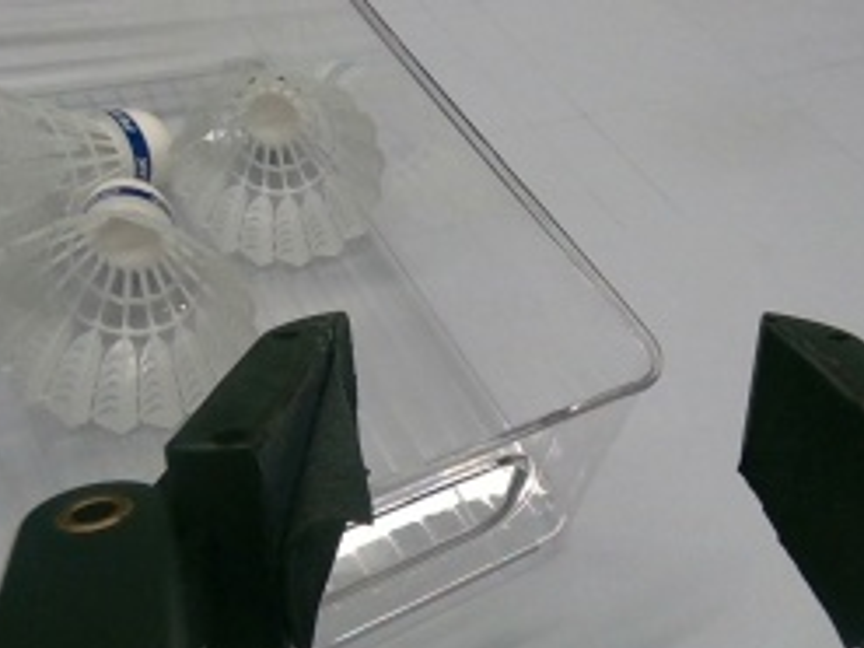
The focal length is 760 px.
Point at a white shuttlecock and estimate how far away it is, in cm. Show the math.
Position in the image: (113, 309)
Endpoints: (31, 402), (190, 235)
Span in pixels = sqrt((190 - 31)^2 + (402 - 235)^2) = 231 px
Actual span: about 6.6 cm
Distance = focal length * actual span / span in pixels = 760 * 6.6 / 231 = 21.7 cm
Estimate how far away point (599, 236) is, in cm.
30.1
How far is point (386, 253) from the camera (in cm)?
27.1
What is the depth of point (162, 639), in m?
0.059
